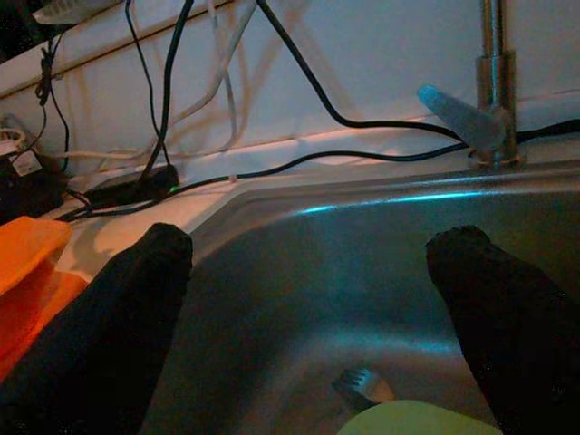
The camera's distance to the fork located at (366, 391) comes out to 13.4 in.
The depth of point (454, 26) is 11.8 in.
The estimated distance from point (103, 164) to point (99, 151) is 0.8 in.
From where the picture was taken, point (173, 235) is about 3.6 in away.
